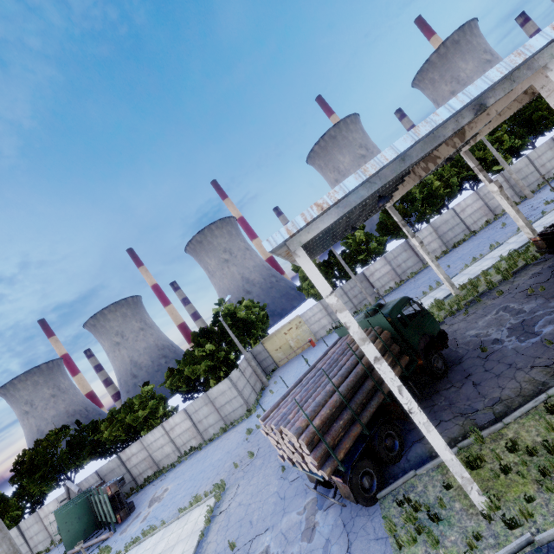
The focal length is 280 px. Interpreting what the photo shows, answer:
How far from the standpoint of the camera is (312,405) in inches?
353

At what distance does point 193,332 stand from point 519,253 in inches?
1209

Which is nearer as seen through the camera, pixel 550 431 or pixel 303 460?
pixel 550 431

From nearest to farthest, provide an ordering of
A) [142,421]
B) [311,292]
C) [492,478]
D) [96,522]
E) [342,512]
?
[492,478] → [342,512] → [96,522] → [142,421] → [311,292]

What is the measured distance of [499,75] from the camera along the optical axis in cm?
577

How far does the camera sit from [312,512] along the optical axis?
10055 mm

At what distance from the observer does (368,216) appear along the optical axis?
18.4 meters

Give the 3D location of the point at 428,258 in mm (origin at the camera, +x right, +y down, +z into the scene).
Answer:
(10283, -1260, 18750)

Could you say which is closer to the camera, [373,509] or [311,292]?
[373,509]

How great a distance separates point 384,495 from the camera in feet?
28.6

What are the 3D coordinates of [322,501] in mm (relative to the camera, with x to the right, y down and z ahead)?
(1665, 8230, 10148)

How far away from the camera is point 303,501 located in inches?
427

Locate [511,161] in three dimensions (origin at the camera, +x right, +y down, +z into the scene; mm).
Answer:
(27790, -13715, 32875)

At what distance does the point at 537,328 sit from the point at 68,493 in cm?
4080

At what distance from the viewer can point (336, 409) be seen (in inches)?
355

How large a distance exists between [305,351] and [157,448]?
17870 millimetres

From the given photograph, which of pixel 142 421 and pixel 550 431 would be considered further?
pixel 142 421

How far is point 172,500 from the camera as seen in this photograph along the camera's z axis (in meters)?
19.0

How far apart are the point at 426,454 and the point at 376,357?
5.11m

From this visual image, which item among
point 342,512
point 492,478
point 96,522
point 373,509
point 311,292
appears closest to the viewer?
point 492,478

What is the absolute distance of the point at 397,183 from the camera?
1392cm

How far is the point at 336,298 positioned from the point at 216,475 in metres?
17.5

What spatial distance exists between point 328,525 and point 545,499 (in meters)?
6.14
